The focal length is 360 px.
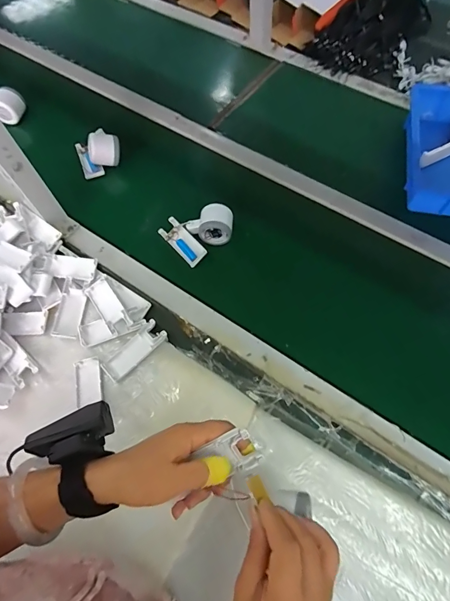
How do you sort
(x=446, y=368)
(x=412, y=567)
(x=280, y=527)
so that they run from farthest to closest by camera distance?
(x=446, y=368) > (x=412, y=567) > (x=280, y=527)

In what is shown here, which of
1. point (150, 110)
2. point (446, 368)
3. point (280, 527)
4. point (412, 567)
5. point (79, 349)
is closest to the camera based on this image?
point (280, 527)

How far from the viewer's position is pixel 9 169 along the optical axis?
567mm

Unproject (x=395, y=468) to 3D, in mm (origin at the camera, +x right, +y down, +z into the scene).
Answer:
(234, 231, 485)

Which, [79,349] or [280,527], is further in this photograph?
[79,349]

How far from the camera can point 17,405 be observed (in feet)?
1.82

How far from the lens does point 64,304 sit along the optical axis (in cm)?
60.8

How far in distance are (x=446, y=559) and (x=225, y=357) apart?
0.38 metres

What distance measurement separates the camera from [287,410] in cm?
53.1

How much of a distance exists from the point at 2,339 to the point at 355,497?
56.9 cm

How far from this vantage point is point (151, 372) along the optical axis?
553mm

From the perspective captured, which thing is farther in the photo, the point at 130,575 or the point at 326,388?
the point at 326,388

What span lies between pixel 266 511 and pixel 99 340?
39.6cm

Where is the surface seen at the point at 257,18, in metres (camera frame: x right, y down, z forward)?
(0.082, -0.692, 0.886)

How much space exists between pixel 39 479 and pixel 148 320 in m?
0.29

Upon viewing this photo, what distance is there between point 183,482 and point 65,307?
0.40 meters

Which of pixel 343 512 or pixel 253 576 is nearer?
pixel 253 576

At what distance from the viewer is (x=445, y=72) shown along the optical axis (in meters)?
0.80

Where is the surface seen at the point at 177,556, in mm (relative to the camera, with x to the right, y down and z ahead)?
(-60, 325, 460)

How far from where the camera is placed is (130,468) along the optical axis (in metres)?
0.31

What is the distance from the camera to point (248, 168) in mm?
769

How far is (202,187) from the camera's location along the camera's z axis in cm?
80.0

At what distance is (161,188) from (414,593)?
0.81 metres
